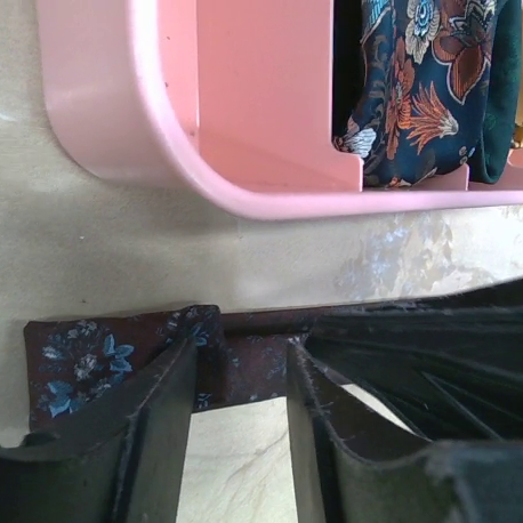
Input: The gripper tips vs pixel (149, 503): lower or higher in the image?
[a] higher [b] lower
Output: a
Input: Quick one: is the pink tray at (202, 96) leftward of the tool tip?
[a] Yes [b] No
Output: a
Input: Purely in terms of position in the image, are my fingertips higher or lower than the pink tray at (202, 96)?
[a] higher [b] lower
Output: b
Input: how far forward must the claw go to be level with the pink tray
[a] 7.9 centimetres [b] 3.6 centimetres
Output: a
